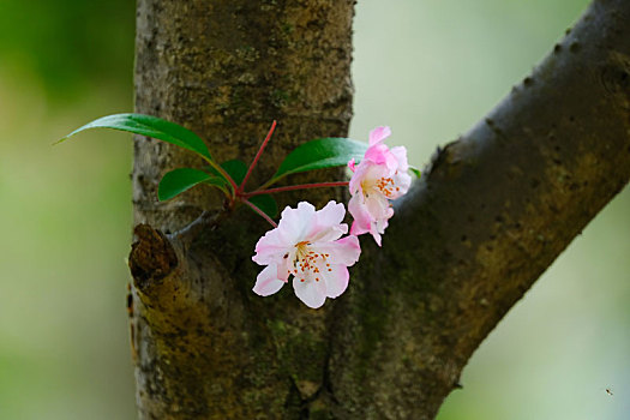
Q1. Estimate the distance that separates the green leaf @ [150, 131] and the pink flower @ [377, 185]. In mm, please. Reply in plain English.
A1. I get 87 mm.

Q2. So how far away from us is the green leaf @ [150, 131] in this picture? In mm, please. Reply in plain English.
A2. About 385 mm.

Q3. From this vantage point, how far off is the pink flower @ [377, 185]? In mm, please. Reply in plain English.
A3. Around 363 mm.

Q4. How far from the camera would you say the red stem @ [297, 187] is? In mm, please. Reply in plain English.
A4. Maybe 382 mm.

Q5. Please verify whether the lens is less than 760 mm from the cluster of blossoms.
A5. yes

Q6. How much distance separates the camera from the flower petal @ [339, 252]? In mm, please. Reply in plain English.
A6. The camera is 356 mm from the flower petal @ [339, 252].

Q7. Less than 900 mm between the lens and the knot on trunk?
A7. yes

